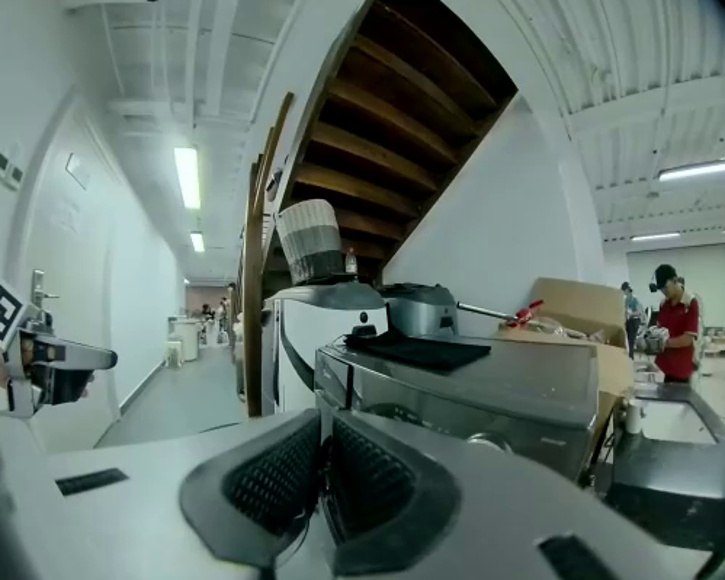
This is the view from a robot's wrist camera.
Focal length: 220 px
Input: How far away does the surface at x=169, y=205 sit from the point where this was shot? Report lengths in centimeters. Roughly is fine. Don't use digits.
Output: two hundred twenty-two centimetres
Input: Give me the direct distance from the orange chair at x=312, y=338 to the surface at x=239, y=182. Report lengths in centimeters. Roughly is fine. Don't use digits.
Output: not in view
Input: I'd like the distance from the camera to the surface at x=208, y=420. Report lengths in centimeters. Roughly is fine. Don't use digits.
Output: one hundred forty centimetres
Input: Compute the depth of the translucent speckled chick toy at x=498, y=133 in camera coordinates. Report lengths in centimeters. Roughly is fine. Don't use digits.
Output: not in frame
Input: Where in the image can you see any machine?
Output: x=484, y=388
